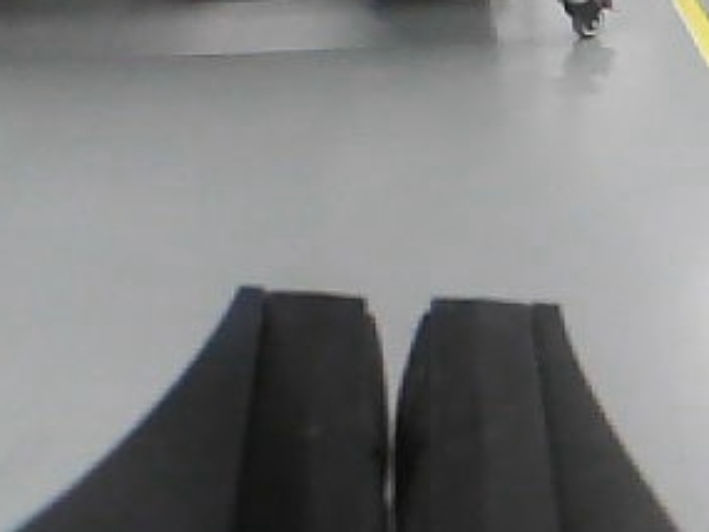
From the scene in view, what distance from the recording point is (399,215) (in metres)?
1.95

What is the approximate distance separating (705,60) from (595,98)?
28.1 centimetres

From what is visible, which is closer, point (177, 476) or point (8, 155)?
point (177, 476)

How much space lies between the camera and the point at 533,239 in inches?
73.68

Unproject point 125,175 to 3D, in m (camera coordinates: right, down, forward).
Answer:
(-0.386, -0.154, 2.106)

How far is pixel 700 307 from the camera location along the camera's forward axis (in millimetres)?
1705

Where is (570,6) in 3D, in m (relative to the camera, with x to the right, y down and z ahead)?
(0.449, -0.535, 2.512)

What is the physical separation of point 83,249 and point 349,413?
6.045ft

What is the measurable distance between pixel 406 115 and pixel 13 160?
0.70 metres

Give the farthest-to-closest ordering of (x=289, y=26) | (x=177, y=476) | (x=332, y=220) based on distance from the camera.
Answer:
(x=289, y=26) > (x=332, y=220) > (x=177, y=476)

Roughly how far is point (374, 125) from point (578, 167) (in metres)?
0.39

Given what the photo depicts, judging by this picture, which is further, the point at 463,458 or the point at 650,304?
the point at 650,304

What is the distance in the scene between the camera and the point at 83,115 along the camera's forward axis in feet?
7.59

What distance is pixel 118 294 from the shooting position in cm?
179.4

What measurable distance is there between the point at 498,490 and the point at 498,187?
6.334 feet

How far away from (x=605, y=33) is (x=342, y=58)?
0.56 meters

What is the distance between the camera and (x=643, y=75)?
7.720 ft

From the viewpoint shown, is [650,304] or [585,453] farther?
[650,304]

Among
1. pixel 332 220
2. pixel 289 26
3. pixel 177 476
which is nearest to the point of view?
pixel 177 476

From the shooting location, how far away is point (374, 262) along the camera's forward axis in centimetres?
183.5

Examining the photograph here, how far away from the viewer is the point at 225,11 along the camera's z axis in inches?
108.08

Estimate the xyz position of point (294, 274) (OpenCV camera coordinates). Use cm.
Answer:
(-8.5, 1.2, 182.2)

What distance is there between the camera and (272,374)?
0.11m
